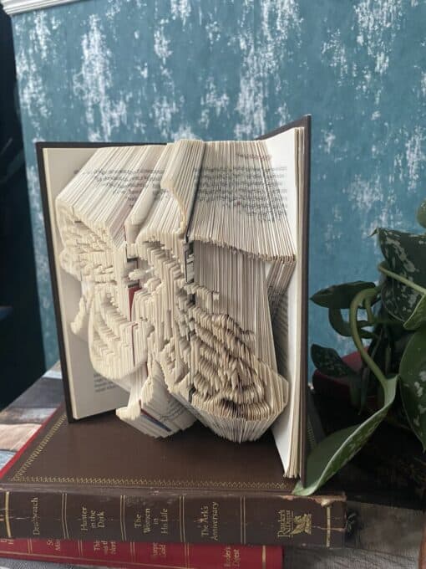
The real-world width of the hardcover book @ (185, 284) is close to 16 centimeters.
